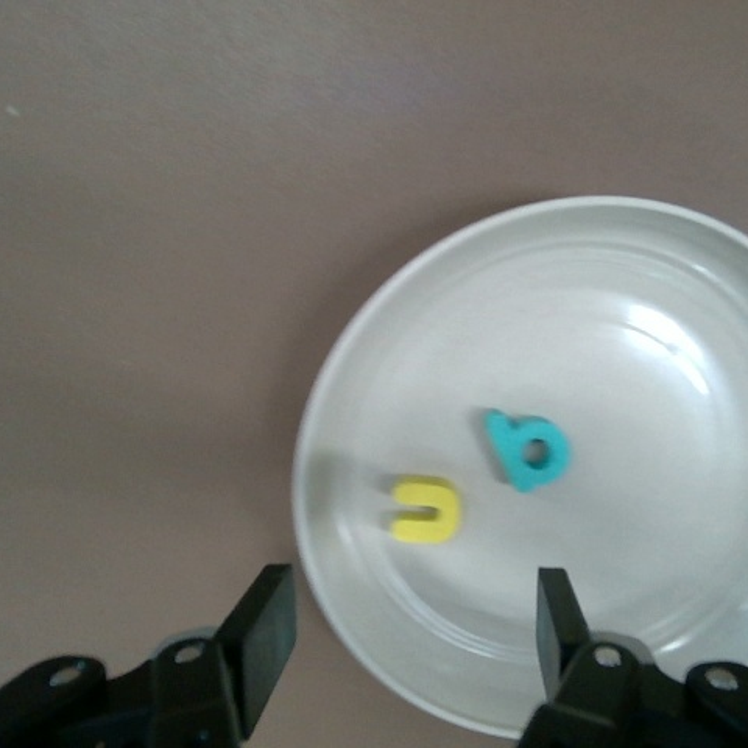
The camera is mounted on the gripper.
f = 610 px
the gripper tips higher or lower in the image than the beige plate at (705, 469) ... lower
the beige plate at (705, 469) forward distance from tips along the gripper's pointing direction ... 6.7 centimetres
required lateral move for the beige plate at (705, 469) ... right
